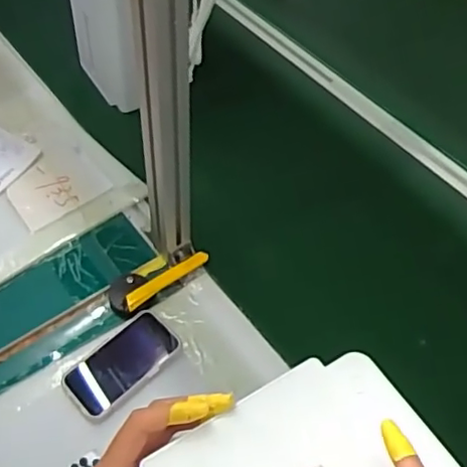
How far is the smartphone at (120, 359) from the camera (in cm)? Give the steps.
Edges: (75, 403), (165, 326)
Actual size across the view ≈ 15.3 cm
Apparent size = √((165 − 75)² + (403 − 326)²) = 118 px
Focal length ≈ 610 px
Depth = focal length × actual size ÷ apparent size = 610 × 15.3 ÷ 118 = 79.1 cm
